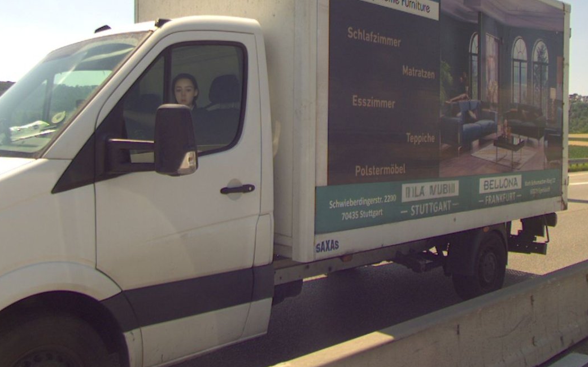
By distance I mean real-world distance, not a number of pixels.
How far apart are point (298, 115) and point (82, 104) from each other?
180cm

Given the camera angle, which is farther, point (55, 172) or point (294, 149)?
point (294, 149)

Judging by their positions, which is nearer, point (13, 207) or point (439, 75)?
point (13, 207)

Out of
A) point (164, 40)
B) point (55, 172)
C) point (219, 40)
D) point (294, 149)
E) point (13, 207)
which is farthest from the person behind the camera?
point (164, 40)

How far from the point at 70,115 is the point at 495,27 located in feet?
12.4

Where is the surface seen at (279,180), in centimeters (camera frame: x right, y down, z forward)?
(-10, -2, 357)

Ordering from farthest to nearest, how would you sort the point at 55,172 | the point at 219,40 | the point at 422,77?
the point at 422,77, the point at 219,40, the point at 55,172

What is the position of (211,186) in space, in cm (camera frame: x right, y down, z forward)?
(-48, 2, 321)

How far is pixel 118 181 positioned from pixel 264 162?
985 mm

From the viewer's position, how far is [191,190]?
3111mm

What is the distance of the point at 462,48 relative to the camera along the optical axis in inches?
187

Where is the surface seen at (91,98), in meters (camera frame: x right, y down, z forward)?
(-1.64, -0.66, 4.41)

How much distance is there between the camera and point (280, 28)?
3.67 metres

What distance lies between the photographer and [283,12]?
421 cm

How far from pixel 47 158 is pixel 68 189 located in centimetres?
66

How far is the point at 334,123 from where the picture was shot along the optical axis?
12.8 feet

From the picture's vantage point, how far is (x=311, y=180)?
3.80 m

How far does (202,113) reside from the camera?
3.51 meters

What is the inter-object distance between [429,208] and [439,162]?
370 mm

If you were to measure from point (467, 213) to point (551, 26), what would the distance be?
2.44m

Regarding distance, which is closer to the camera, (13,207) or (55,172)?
(13,207)

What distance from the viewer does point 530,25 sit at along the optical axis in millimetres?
5658

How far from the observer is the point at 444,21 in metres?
4.58
